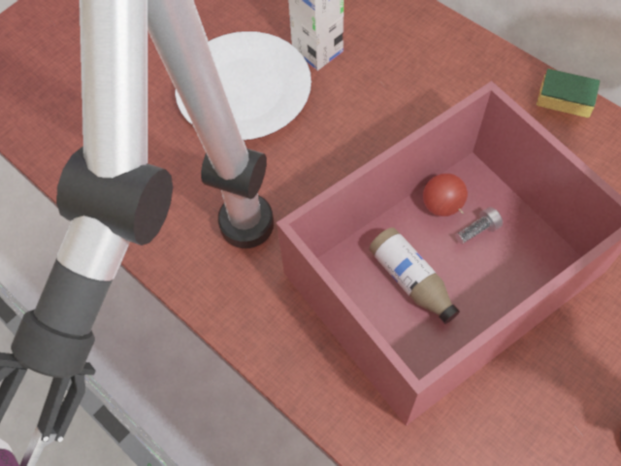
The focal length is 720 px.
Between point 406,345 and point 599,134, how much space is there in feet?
1.686

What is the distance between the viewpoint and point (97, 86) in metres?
0.572

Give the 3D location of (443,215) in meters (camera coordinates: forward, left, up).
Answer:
(1.158, -0.212, 0.028)

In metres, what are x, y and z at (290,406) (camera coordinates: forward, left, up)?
(1.057, 0.029, -0.253)

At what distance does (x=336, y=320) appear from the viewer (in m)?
1.036

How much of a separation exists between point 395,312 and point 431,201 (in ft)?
0.604

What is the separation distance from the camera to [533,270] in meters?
1.142

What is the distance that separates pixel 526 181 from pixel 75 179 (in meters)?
0.780

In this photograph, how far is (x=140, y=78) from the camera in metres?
0.584

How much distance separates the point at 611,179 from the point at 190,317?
0.726 meters

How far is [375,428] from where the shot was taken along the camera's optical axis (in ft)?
3.409

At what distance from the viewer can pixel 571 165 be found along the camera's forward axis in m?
1.042

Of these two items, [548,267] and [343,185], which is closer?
[343,185]

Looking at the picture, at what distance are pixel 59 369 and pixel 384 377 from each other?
489 mm

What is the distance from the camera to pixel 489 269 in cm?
114.5

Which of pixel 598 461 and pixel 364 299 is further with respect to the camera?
pixel 364 299

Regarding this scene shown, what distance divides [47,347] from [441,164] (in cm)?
76.7

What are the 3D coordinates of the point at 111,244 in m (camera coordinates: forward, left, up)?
(0.609, 0.170, -0.010)

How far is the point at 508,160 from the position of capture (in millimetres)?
1168

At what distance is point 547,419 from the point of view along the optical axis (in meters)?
1.039
